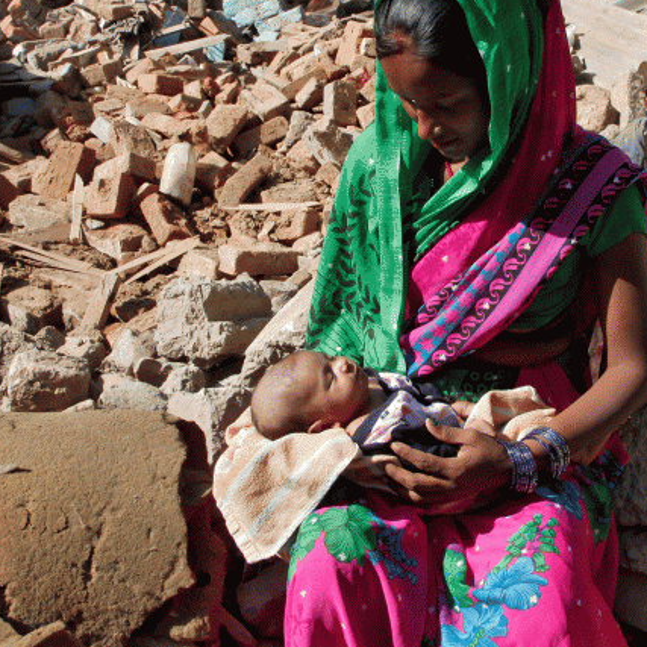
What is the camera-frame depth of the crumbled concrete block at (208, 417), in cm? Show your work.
Opposite edges: (167, 406), (248, 406)
Real size across the line of sight ~ 23.9 cm
Apparent size = 248 - 167 = 81 px
Focal length ~ 870 px
Distance = focal length * real size / apparent size = 870 * 23.9 / 81 = 256.7 cm
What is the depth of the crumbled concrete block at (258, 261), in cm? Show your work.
Opposite edges: (219, 261), (297, 258)
Real size across the line of sight ~ 36.3 cm
Apparent size = sqrt((297 - 219)**2 + (261 - 258)**2) = 78 px
Distance = focal length * real size / apparent size = 870 * 36.3 / 78 = 404.9 cm
